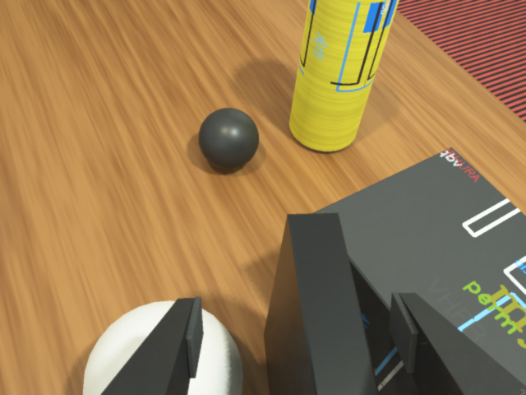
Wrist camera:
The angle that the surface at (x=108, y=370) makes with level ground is 37 degrees.
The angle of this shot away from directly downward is 37 degrees.
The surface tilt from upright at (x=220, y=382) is 40 degrees.
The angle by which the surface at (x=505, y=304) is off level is 0 degrees.
